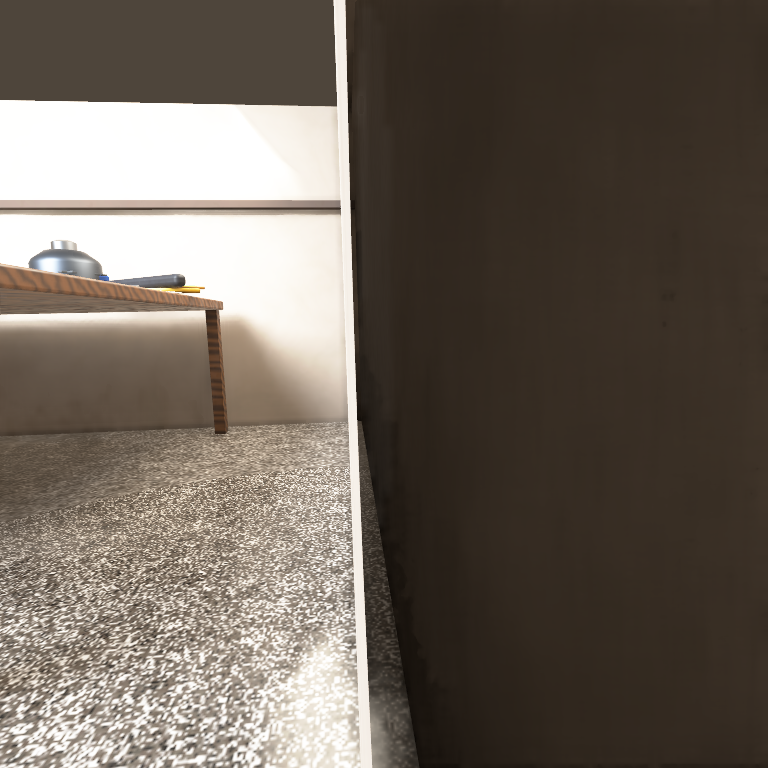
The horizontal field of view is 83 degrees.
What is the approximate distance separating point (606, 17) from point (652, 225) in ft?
0.228

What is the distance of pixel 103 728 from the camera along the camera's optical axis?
26.17 inches

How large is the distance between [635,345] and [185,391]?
274.4cm

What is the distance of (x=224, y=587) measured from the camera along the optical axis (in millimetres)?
1015

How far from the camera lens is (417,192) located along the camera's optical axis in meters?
0.454

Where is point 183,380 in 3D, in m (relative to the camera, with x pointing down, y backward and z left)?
(-0.021, -2.556, 1.181)

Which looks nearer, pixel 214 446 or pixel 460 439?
pixel 460 439

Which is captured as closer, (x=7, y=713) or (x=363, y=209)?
(x=7, y=713)

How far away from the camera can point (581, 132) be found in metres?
0.144

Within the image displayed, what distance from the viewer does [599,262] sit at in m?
0.136

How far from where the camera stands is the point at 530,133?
182mm

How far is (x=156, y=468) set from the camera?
187.8 centimetres

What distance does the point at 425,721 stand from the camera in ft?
1.727

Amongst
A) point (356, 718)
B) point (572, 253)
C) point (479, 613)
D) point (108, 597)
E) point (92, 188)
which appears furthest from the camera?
point (92, 188)

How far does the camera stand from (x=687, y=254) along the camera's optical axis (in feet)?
0.333

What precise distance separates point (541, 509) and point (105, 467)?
217.6 cm

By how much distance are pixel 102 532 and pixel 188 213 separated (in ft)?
5.960

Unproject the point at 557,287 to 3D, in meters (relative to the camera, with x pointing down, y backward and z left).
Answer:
(-0.036, -0.164, -0.066)

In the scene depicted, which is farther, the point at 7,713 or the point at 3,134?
the point at 3,134

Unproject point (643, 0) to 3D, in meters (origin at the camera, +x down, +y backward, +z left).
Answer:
(-0.100, -0.113, -0.068)

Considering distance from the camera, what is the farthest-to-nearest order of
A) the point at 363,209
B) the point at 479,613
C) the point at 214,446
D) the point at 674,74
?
the point at 214,446 → the point at 363,209 → the point at 479,613 → the point at 674,74

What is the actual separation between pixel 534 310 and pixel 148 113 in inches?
114.69

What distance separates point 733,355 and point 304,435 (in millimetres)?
2356
